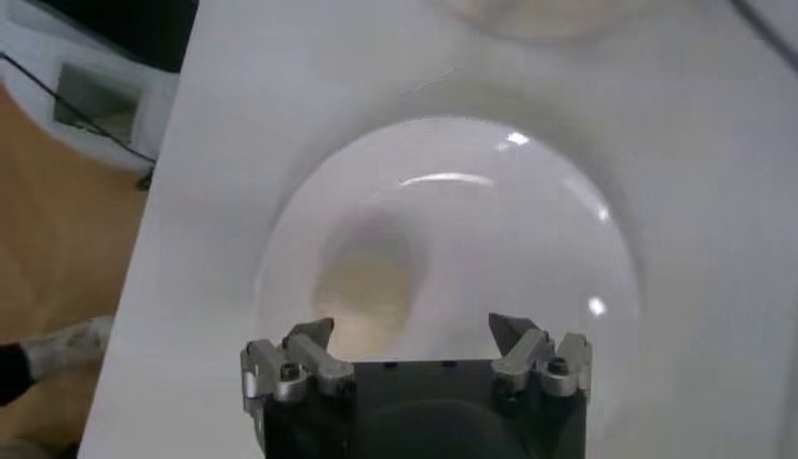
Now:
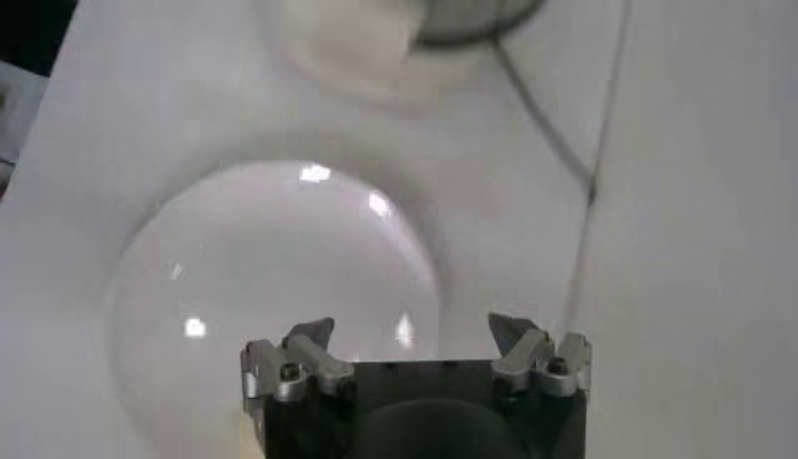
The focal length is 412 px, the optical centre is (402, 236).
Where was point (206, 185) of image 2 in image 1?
[355, 152]
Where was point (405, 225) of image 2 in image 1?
[591, 188]
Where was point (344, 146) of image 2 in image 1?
[505, 97]
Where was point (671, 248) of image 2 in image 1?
out of view
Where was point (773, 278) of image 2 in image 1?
out of view
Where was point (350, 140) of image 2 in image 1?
[512, 88]
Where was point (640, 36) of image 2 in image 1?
out of view
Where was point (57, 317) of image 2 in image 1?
[210, 306]
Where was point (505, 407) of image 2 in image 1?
on the gripper
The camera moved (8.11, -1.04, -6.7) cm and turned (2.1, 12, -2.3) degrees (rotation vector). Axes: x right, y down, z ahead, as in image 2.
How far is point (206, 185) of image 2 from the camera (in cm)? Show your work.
Same point in image 1: (355, 152)
Lens distortion: small
Corrected for the turn = (355, 152) rotated by (-2.1, -12, 2.3) degrees = (268, 160)
Disparity in x = 268 − 206 = 62 px
Pixels from centre = 268 − 402 = -134 px
Depth = (focal length × move right − pixels from centre × move ahead) ÷ disparity = (412 × 8.11 − (-134) × (-6.7)) ÷ 62 = (3341.32 − 897.8) ÷ 62 = 2443.52 ÷ 62 = 39.4 cm
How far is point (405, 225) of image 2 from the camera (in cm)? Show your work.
Same point in image 1: (591, 188)
Lens distortion: small
Corrected for the turn = (591, 188) rotated by (-2.1, -12, 2.3) degrees = (495, 211)
Disparity in x = 495 − 405 = 90 px
Pixels from centre = 495 − 402 = 93 px
Depth = (focal length × move right − pixels from centre × move ahead) ÷ disparity = (412 × 8.11 − 93 × (-6.7)) ÷ 90 = (3341.32 − (-623.1)) ÷ 90 = 3964.42 ÷ 90 = 44.0 cm
